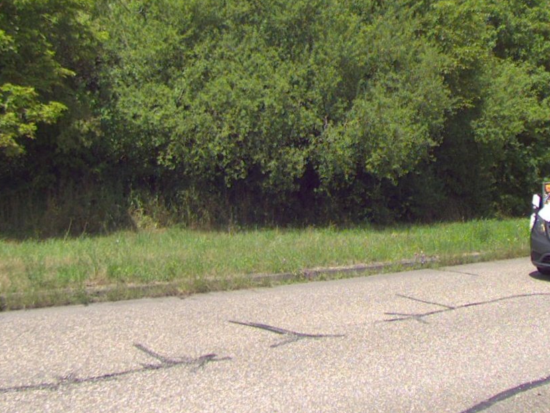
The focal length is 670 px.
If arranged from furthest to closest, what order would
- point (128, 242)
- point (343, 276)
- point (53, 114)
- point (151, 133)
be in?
1. point (151, 133)
2. point (53, 114)
3. point (128, 242)
4. point (343, 276)

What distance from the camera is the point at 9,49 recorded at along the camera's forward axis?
12.1 m

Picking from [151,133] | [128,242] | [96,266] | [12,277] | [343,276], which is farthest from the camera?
[151,133]

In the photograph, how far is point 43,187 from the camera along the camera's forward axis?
49.2 ft

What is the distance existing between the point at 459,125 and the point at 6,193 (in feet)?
38.5

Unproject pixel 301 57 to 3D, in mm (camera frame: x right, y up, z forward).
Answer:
(587, 3203, 14787)

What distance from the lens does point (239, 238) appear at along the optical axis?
40.6ft

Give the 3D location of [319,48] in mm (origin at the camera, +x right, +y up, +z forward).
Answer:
(933, 3221, 14063)

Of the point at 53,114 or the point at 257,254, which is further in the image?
the point at 53,114

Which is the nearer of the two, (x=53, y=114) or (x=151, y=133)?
(x=53, y=114)

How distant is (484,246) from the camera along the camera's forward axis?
12.1m

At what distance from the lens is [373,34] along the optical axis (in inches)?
600

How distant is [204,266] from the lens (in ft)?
27.3

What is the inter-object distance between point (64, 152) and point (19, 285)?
754cm

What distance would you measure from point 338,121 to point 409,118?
1.54 meters

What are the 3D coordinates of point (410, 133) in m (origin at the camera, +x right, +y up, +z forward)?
(2.97, 1.54, 14.79)

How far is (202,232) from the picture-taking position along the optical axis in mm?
13800

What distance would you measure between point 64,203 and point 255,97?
4687 mm

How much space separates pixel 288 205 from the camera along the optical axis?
1719cm

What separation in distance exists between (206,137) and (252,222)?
312 centimetres

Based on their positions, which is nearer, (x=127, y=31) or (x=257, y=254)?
(x=257, y=254)

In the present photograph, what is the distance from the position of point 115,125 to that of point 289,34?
4439 millimetres

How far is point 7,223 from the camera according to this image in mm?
13282
